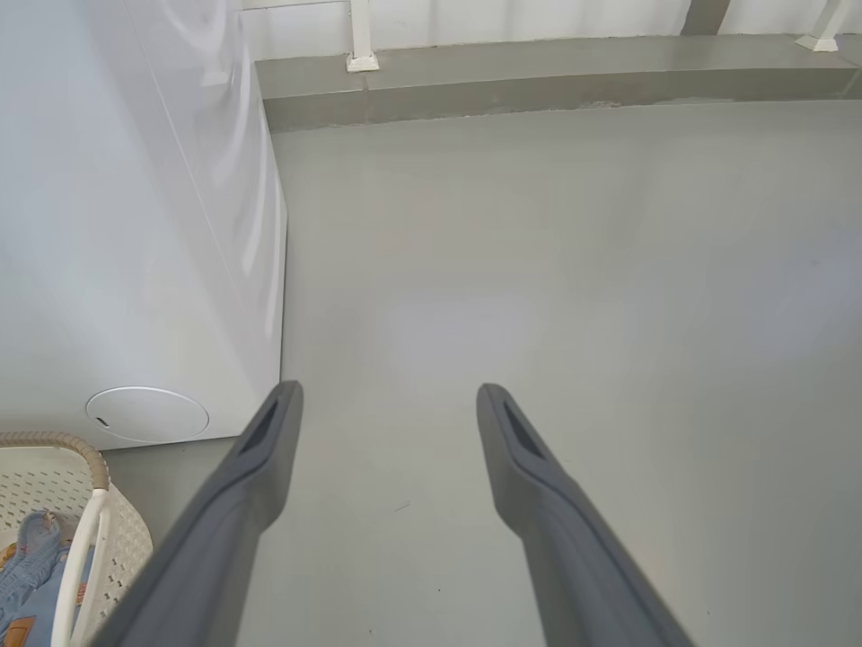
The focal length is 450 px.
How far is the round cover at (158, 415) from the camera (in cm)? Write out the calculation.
Physical span ≈ 10.5 cm
Opposite edges: (87, 415), (208, 415)
Span in the image = 208 - 87 = 121 px
Distance from the camera = focal length * physical span / span in the image = 450 * 10.5 / 121 = 39.0 cm
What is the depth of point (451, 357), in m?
0.532
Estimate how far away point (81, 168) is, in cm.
22.8
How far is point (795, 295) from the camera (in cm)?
56.7
